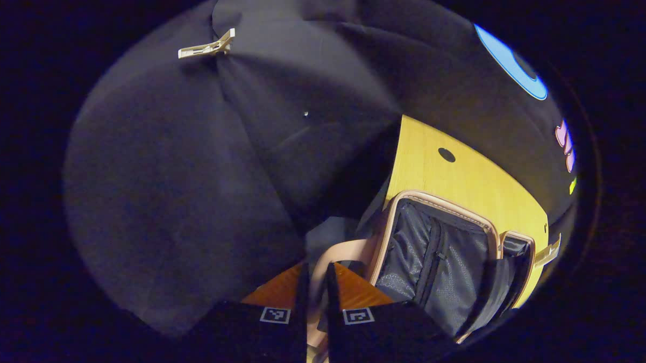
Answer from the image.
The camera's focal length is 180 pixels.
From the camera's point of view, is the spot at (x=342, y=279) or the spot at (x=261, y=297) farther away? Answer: The spot at (x=342, y=279).
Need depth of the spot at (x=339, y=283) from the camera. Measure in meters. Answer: 0.087 m.
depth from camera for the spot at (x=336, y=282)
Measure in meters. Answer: 0.090 m.
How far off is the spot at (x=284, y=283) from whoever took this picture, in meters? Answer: 0.081 m.
